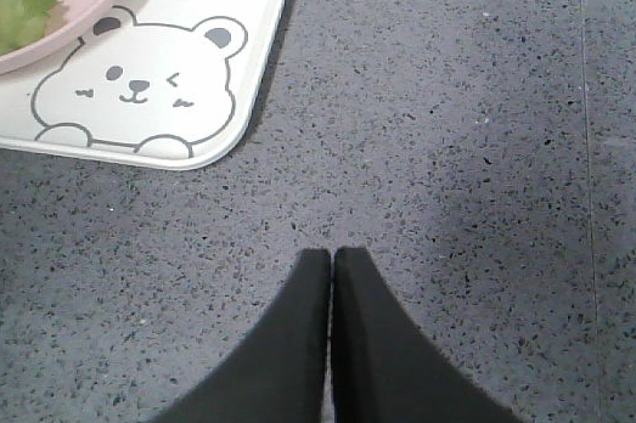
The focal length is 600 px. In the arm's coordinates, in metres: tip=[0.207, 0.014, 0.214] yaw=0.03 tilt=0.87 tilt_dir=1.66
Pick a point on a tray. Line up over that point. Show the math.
Tray: pixel (155, 89)
Going straight down, the gripper lands at: (349, 389)
Offset right in the image ≈ -0.108 m
Offset up in the image ≈ 0.157 m
Image right, in the arm's axes = (cos(yaw), sin(yaw)) = (cos(0.03), sin(0.03)) = (1.000, 0.030)
Image up, in the arm's axes = (-sin(yaw), cos(yaw)) = (-0.030, 1.000)
Move = offset right × image right + offset up × image up = -0.108 × (1.000, 0.030) + 0.157 × (-0.030, 1.000) = (-0.113, 0.154) m
New position = tip + move = (0.207, 0.014) + (-0.113, 0.154) = (0.094, 0.168) m
Distance to move = √((-0.113)² + 0.154²) = 0.191 m
Lined up to begin with (within 0.02 m)? 0.191 ≥ 0.02, so no
